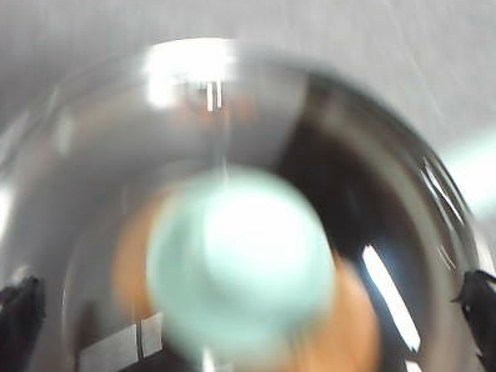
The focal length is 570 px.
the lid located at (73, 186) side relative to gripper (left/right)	Left.
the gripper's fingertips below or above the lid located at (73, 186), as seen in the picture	Below.
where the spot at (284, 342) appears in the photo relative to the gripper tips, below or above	Below.
